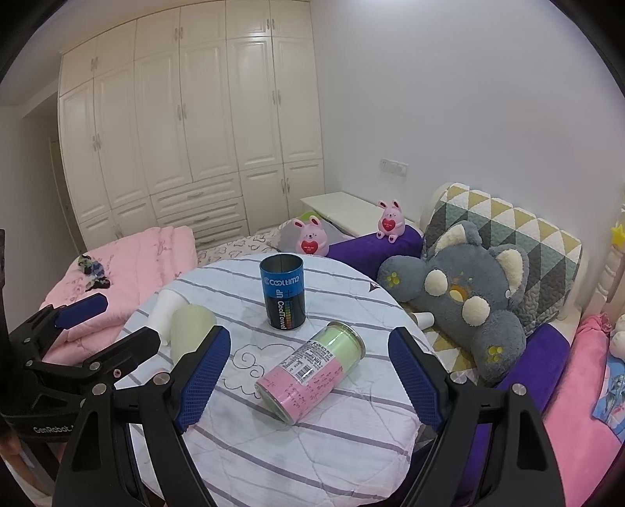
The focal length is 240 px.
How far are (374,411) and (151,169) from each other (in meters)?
2.107

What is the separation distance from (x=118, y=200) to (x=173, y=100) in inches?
37.20

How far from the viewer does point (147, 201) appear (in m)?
1.637

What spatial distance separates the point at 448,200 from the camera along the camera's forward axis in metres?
0.859

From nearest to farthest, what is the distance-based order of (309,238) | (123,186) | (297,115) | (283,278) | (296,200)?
(283,278), (309,238), (123,186), (297,115), (296,200)

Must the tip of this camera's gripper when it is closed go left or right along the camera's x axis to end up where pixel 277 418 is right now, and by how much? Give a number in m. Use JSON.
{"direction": "left", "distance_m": 0.038}

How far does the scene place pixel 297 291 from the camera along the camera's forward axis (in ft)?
1.174

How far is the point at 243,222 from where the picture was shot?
2098 mm

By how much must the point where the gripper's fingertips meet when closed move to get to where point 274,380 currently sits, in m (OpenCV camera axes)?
(-0.037, 0.085, 0.109)

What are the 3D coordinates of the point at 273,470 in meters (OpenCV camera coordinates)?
(-0.038, 0.221, 0.190)

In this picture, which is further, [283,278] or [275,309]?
[275,309]

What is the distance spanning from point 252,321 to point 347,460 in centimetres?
27.7

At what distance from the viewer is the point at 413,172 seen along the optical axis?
1.196m

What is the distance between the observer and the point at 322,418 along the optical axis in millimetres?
249

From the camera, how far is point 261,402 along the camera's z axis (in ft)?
0.898

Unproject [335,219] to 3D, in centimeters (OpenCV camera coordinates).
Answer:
(16.6, -29.4, 144.6)

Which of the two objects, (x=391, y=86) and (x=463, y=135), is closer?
(x=463, y=135)

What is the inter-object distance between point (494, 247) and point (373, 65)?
1.317 meters

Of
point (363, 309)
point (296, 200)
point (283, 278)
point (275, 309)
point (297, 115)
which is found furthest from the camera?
point (296, 200)

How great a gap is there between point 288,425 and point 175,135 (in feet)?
6.736

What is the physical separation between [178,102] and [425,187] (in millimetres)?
1893

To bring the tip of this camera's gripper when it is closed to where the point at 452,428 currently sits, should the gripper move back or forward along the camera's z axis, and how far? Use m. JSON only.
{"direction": "back", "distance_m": 0.076}

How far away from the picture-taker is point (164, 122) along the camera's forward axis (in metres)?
1.401

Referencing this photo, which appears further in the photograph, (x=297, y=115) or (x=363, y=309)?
(x=297, y=115)

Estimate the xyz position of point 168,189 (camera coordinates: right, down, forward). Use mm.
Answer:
(-1160, -645, 1678)

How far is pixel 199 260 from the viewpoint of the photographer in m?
1.510

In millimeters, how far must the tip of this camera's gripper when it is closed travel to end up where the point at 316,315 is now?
285
